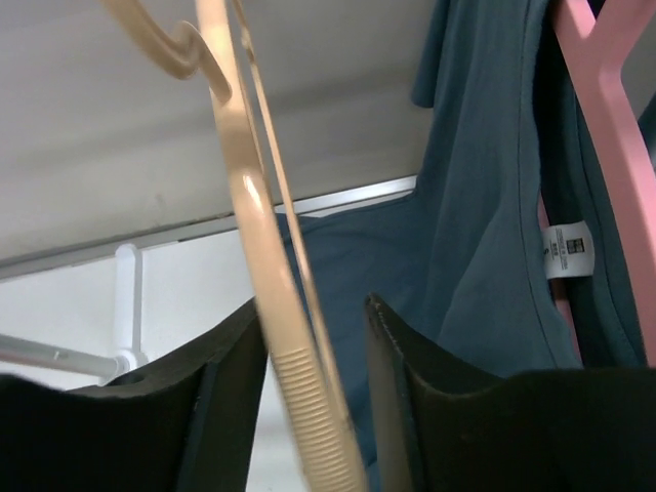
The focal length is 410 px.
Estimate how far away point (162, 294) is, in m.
0.593
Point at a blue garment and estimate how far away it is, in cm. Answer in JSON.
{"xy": [482, 256], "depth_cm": 29.1}
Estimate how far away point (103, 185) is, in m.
0.544
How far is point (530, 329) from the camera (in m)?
0.219
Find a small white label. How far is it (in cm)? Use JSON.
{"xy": [569, 249], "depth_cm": 18.3}
